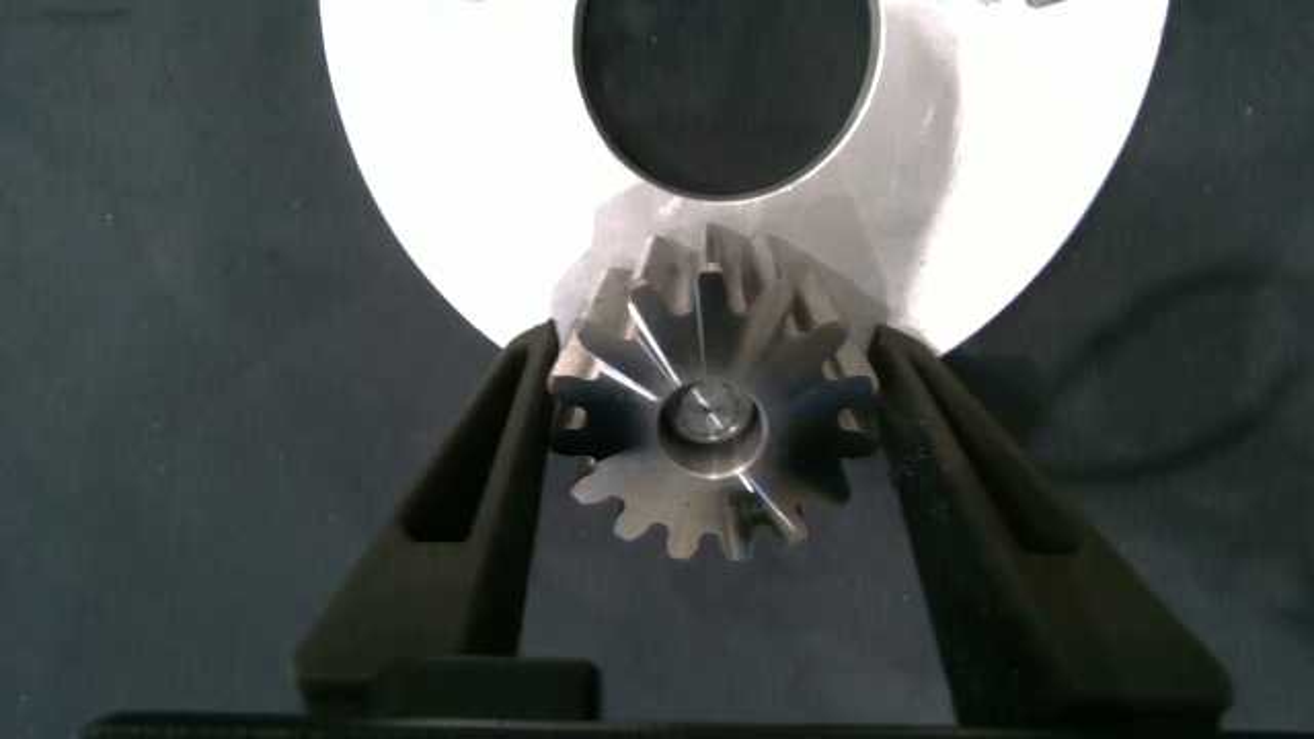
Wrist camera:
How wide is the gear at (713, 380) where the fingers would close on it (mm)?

I'd say 49 millimetres.

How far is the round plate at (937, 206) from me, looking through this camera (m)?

0.12 metres, roughly.

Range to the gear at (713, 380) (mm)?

It's about 101 millimetres away.

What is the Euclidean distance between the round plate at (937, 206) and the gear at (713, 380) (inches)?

They're about 2 inches apart.

